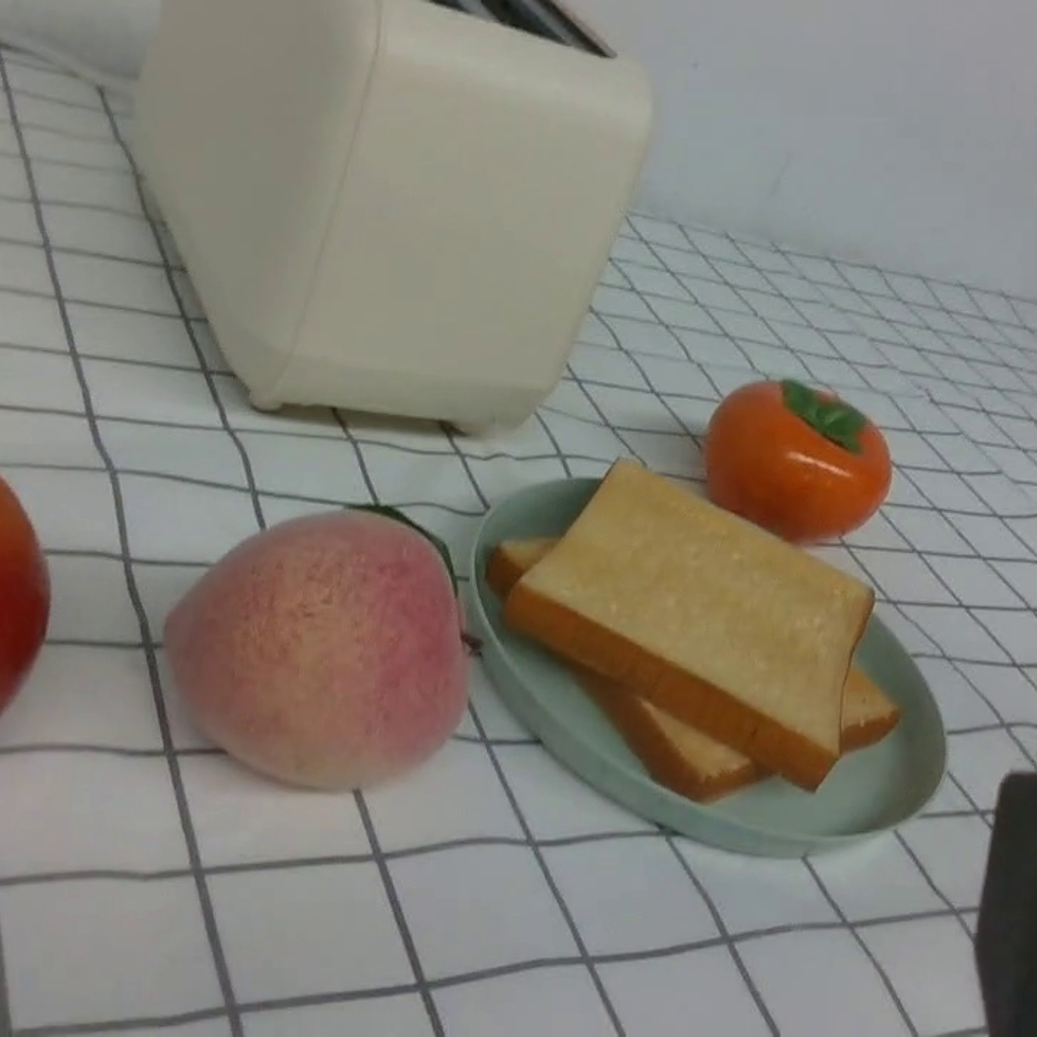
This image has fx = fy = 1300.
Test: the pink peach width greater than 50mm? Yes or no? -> yes
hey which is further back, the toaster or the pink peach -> the toaster
